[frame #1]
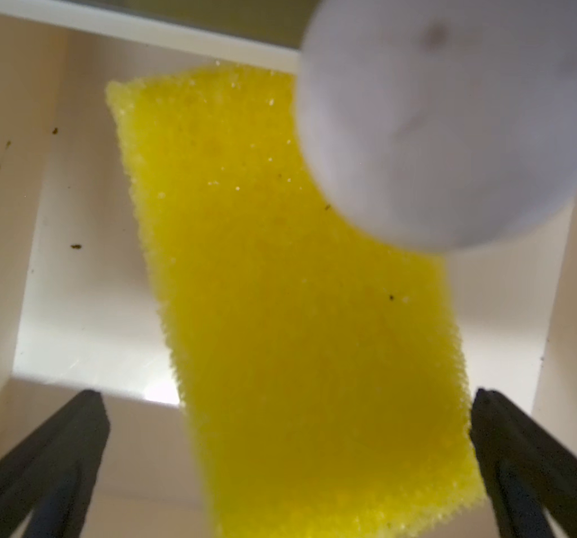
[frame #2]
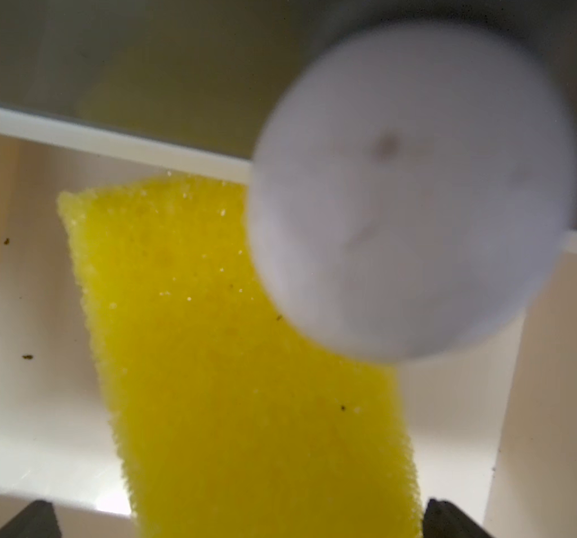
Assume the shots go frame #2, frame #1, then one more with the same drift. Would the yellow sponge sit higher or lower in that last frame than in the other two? higher
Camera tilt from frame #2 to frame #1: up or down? down
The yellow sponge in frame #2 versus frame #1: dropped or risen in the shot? dropped
